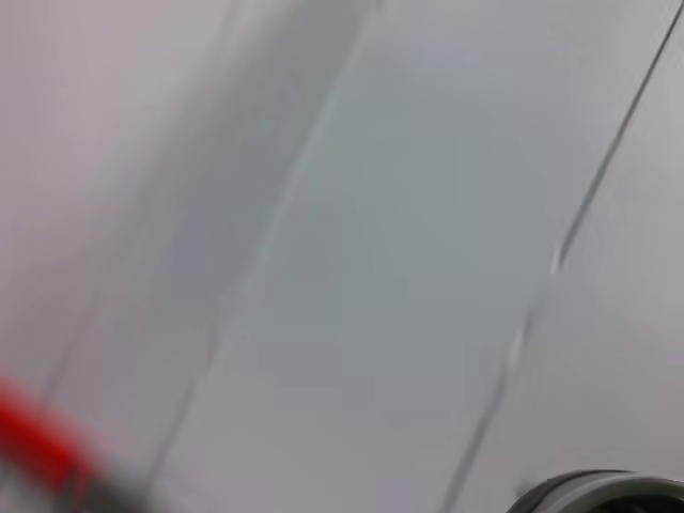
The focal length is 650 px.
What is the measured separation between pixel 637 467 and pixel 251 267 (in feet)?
1.858

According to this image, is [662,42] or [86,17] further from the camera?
[662,42]

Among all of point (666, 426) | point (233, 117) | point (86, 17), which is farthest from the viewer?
point (666, 426)

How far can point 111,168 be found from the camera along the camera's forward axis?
55.8 centimetres

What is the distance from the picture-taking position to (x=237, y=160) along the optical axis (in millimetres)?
747

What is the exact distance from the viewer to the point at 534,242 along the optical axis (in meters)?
0.918

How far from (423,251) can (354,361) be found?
18.4 cm

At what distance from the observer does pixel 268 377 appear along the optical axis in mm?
886

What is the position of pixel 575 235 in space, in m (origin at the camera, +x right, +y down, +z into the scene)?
(0.335, -0.035, 0.914)

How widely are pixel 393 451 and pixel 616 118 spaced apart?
0.561m

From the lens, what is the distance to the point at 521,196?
3.047ft

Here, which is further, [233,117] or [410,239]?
[410,239]

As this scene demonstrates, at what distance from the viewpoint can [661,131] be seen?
91.8cm

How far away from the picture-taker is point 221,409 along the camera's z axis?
0.877m

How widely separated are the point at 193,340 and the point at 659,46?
2.511 ft

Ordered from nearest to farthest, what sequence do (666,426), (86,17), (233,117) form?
(86,17)
(233,117)
(666,426)

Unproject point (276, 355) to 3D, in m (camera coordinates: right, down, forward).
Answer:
(-0.081, 0.130, 0.890)

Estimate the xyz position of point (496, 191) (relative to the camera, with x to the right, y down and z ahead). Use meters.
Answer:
(0.230, -0.099, 0.932)

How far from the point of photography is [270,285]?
0.897m

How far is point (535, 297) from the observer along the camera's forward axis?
0.906m

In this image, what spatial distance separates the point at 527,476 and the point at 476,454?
70 mm

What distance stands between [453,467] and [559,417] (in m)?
0.156
